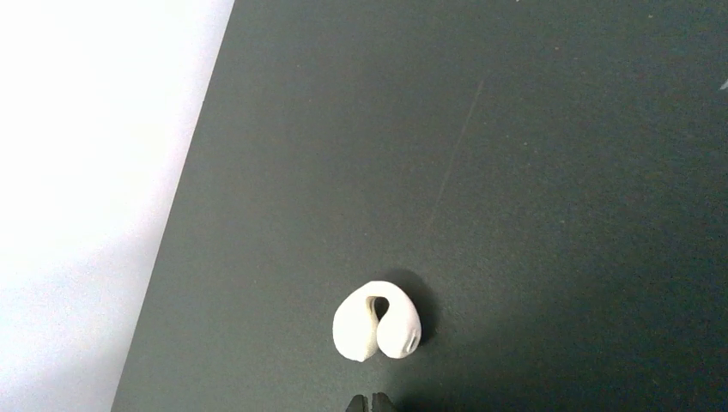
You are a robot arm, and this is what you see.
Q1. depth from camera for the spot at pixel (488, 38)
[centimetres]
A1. 10.6 cm

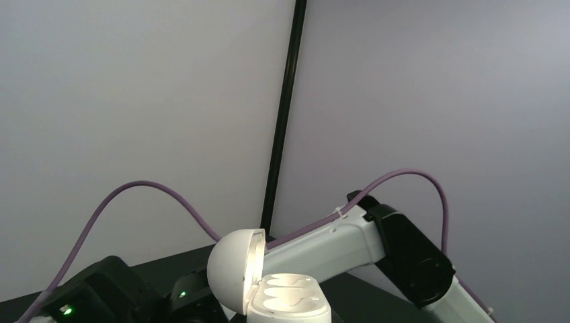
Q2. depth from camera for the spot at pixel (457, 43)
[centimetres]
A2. 72.5 cm

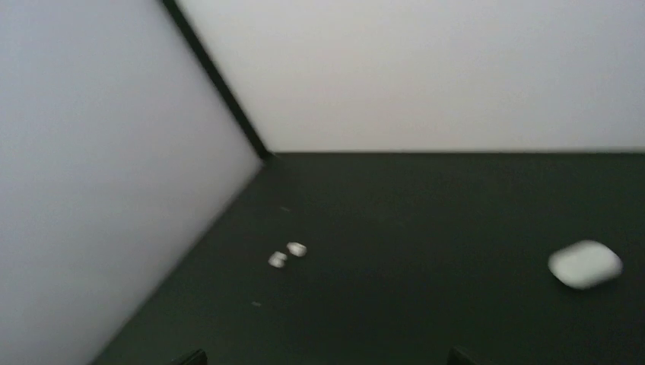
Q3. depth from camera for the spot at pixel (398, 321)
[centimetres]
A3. 43.6 cm

